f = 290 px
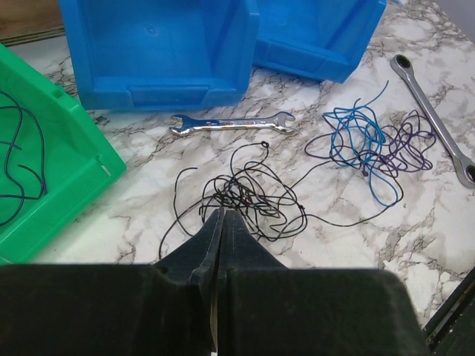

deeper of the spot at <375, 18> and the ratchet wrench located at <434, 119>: the ratchet wrench located at <434, 119>
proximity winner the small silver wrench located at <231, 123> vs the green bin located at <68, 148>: the green bin
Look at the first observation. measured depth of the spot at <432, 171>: 0.394 m
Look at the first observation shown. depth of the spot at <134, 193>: 0.272 m
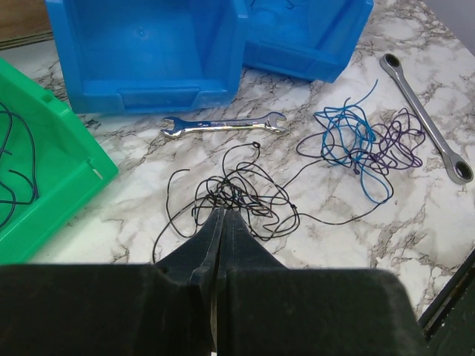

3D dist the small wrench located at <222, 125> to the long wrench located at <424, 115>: 0.319 m
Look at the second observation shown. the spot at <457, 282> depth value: 0.344 m
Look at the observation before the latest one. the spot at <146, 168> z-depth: 0.284 m
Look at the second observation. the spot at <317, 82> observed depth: 0.405 m
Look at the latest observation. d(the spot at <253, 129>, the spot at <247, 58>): 0.085 m
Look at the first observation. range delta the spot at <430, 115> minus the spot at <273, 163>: 0.104 m
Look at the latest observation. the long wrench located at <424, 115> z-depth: 0.435 m
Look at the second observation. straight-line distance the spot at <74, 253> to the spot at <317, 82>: 0.357 m
